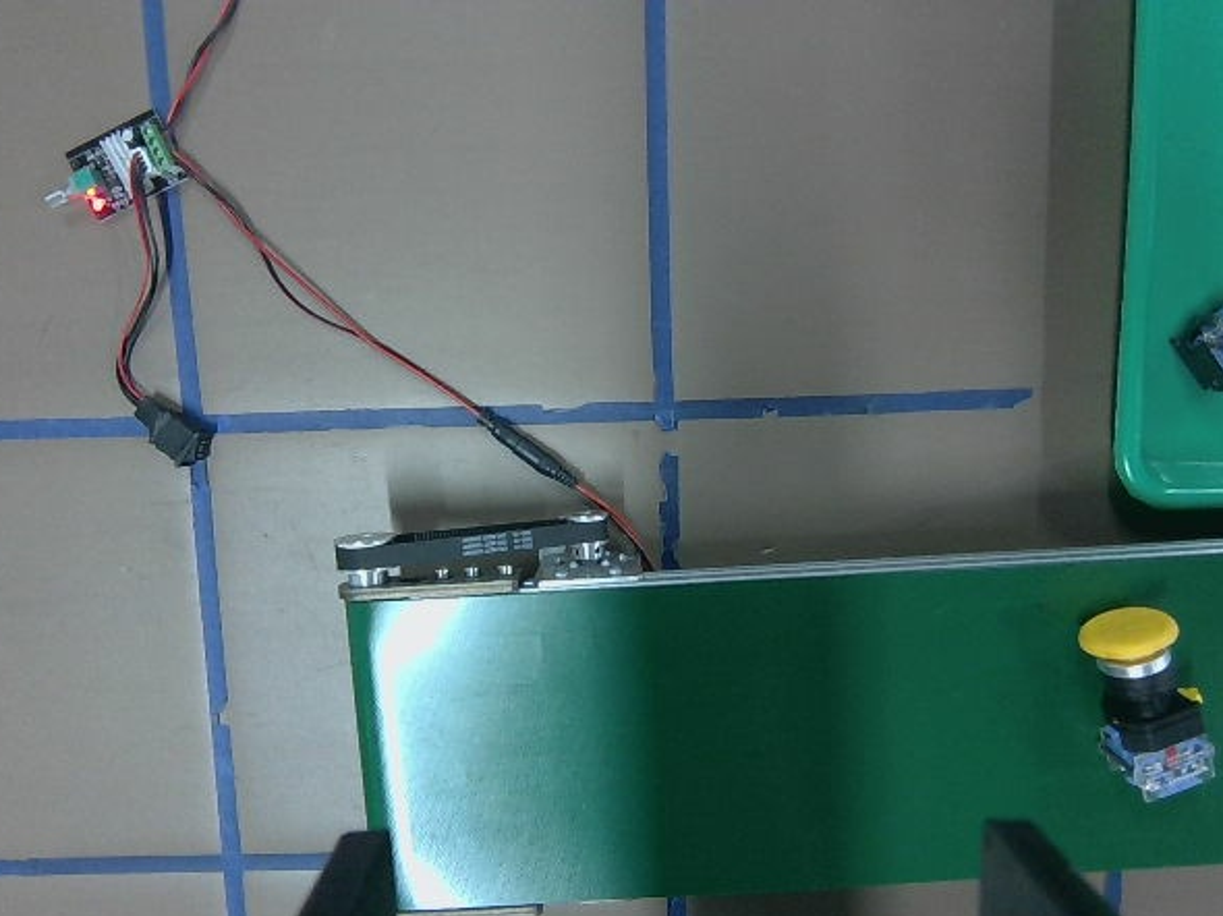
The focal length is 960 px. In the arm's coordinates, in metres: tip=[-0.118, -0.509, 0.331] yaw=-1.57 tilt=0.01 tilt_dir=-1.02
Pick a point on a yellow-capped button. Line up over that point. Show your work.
Yellow-capped button: pixel (1126, 633)
Spot straight below the gripper: (629, 556)
Error right in the image ≈ 0.215 m
Error up in the image ≈ -0.031 m
Image right, in the arm's axes = (cos(yaw), sin(yaw)) = (cos(-1.57), sin(-1.57)) = (0.001, -1.000)
Image up, in the arm's axes = (-sin(yaw), cos(yaw)) = (1.000, 0.001)
Move = error right * image right + error up * image up = 0.215 * (0.001, -1.000) + (-0.031) * (1.000, 0.001) = (-0.031, -0.215) m
Goal = tip + move = (-0.118, -0.509) + (-0.031, -0.215) = (-0.149, -0.724) m
Length of the move = sqrt((-0.031)^2 + (-0.215)^2) = 0.217 m
Lined up before moving (within 0.02 m)? 0.217 >= 0.02, so no
